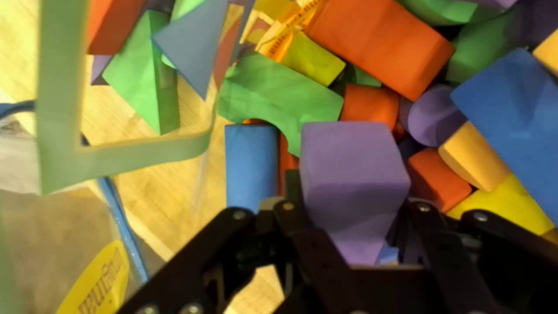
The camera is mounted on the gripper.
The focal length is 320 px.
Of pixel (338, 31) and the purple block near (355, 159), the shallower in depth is the purple block near (355, 159).
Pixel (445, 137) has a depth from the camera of 8 inches.
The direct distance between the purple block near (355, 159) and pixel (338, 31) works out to 3 inches.
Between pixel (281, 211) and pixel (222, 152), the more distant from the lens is pixel (222, 152).
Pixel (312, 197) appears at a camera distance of 5 inches.
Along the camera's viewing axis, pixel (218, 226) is 4 inches out.
